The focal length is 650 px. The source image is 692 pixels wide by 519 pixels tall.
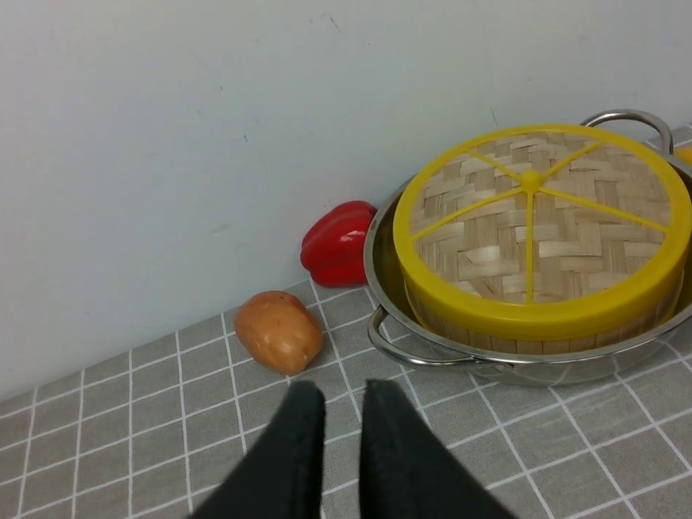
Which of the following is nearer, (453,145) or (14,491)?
(14,491)

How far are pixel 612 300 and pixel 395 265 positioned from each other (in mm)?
176

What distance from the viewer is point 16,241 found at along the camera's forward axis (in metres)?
0.53

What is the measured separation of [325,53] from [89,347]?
13.86 inches

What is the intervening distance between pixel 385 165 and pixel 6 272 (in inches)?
13.50

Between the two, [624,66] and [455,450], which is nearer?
[455,450]

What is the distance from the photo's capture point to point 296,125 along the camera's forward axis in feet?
1.81

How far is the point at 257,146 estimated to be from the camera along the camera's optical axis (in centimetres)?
55.1

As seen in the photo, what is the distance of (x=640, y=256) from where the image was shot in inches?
17.83

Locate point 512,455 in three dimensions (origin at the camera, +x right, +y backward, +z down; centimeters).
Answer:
(11.6, -45.8, 13.8)

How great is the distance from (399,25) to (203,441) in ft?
1.22

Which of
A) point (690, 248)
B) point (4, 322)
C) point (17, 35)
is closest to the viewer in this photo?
point (17, 35)

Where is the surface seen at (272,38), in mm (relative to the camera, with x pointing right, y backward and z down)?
(-57, -502, -170)

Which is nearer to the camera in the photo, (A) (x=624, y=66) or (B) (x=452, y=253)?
(B) (x=452, y=253)

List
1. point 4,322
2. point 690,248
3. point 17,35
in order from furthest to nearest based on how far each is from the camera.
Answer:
point 4,322 > point 690,248 > point 17,35

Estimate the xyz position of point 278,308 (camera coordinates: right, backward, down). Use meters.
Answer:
(-0.056, -0.541, 0.041)

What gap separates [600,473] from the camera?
1.430ft

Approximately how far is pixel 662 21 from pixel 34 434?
677 mm

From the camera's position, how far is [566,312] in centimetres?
43.7

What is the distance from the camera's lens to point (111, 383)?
0.60 m

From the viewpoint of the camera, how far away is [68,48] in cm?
46.0

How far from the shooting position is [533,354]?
0.46 metres

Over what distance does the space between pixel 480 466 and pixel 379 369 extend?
118 mm
